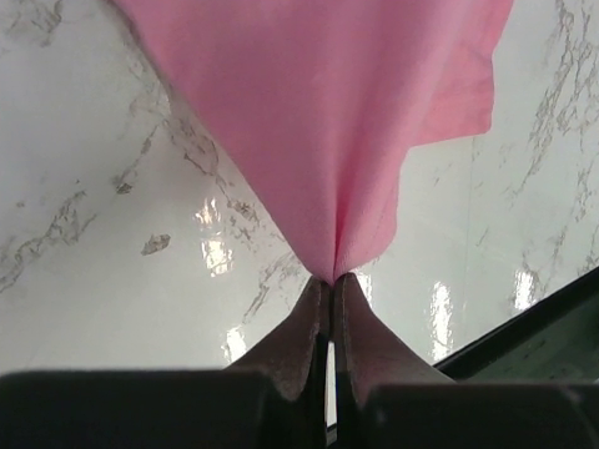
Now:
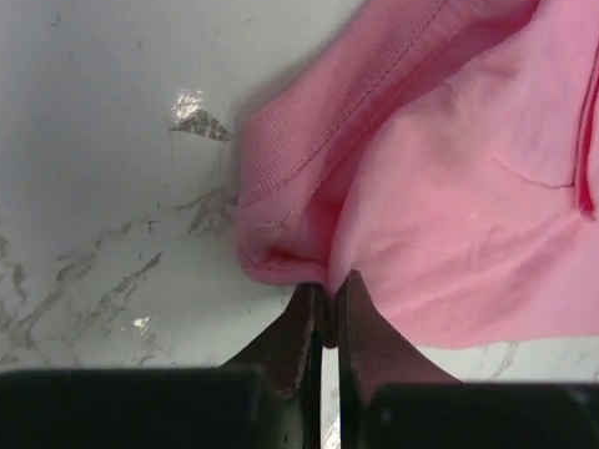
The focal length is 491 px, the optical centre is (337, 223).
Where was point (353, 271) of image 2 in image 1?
moved
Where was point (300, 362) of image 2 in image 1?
on the gripper
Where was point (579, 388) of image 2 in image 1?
on the gripper
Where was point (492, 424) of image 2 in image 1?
on the gripper
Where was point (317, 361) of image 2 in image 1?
on the gripper
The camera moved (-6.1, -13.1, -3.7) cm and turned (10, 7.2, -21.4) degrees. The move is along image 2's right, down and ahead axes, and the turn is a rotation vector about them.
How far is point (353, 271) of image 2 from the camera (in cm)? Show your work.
In image 1: it moved, so can't triangulate
Depth ≈ 14.6 cm
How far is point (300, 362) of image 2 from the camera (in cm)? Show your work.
In image 1: it moves with the camera, so can't triangulate
Depth ≈ 8.1 cm
